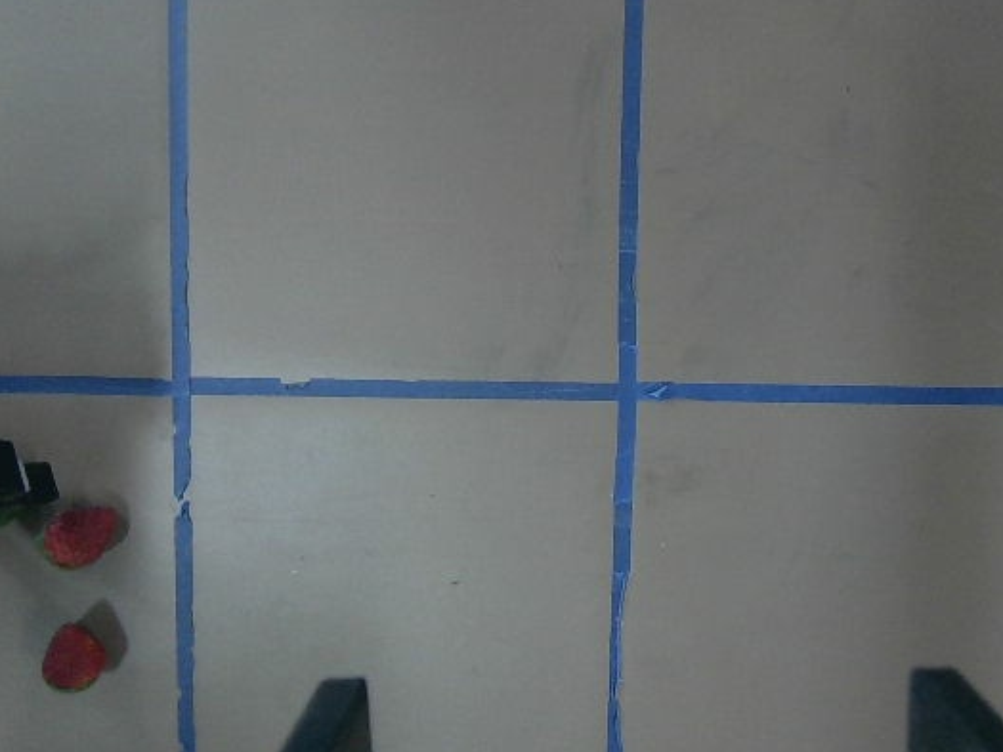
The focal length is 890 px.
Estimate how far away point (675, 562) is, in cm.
48.8
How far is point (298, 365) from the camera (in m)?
0.48
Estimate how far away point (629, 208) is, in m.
0.47
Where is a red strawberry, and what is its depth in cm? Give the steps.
Pixel: (73, 663)
Opposite edges: (48, 647), (101, 673)
Apparent span = √((101 − 48)² + (673 − 647)²) = 59 px
Real span ≈ 3.1 cm
Distance from the camera = focal length × real span ÷ apparent span = 890 × 3.1 ÷ 59 = 46.8 cm
